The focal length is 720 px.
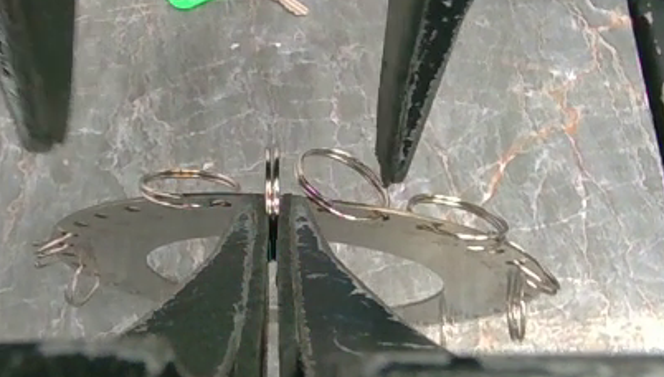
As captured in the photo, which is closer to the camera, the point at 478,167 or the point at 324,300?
the point at 324,300

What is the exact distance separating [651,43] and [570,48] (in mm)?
44

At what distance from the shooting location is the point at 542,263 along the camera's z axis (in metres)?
0.340

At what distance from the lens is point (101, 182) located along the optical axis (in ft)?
1.164

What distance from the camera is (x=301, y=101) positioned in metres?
0.374

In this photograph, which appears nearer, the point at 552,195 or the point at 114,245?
the point at 114,245

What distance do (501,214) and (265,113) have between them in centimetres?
12.8

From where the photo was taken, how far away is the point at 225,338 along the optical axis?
0.081m

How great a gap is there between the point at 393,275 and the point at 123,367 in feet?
0.999

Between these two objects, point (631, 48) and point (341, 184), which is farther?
point (631, 48)

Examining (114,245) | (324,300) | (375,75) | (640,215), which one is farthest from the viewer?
(375,75)

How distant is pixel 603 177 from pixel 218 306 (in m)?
0.304

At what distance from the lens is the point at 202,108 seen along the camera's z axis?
0.372m

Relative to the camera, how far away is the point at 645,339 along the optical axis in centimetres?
32.7

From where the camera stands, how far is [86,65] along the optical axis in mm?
382

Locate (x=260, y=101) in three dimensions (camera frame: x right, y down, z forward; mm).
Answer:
(-38, -46, 373)

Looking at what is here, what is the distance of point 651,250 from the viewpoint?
343 millimetres

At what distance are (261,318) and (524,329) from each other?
25.7cm

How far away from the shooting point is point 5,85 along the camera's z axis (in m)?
0.124

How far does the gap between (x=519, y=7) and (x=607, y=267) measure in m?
0.149

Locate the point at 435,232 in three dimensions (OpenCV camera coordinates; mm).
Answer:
(22, 9, 157)

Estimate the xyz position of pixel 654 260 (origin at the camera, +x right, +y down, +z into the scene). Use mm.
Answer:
(147, 32, 341)

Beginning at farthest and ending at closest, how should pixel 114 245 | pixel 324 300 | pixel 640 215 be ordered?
pixel 640 215, pixel 114 245, pixel 324 300
